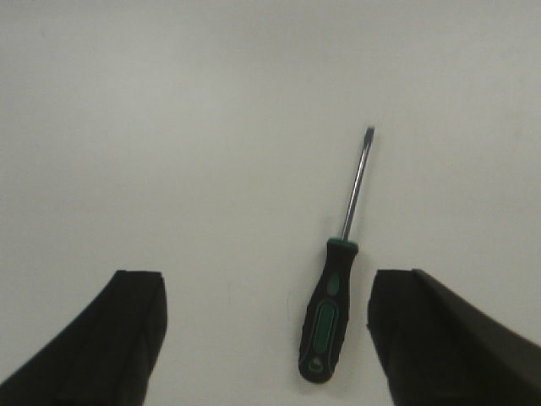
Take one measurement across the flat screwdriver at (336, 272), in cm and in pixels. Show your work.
Actual span ≈ 21.0 cm
Edge pixels: (312, 382), (369, 126)
Apparent span = sqrt((369 - 312)^2 + (382 - 126)^2) = 262 px
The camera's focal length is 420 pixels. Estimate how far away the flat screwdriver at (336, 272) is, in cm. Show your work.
Distance from the camera = focal length * actual span / apparent span = 420 * 21.0 / 262 = 33.7 cm
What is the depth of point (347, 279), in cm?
32.4
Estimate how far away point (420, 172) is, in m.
0.349
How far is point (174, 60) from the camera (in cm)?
42.7
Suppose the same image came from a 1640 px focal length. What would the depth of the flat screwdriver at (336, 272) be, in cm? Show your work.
Distance from the camera = focal length * actual span / apparent span = 1640 * 21.0 / 262 = 131.5 cm
